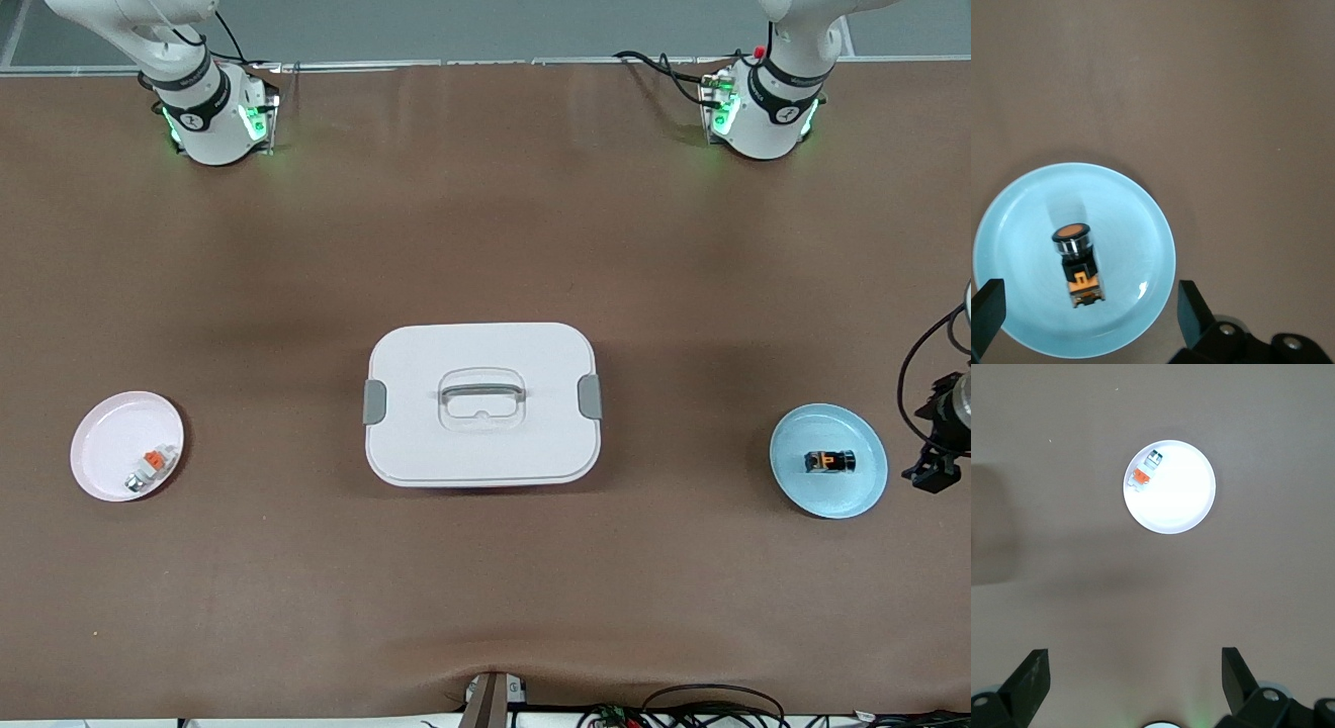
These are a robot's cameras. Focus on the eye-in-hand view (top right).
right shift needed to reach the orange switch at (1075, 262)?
no
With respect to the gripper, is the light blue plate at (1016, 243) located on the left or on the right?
left
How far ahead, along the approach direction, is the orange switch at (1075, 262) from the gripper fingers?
8.9 cm
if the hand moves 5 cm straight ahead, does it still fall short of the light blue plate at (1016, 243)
yes
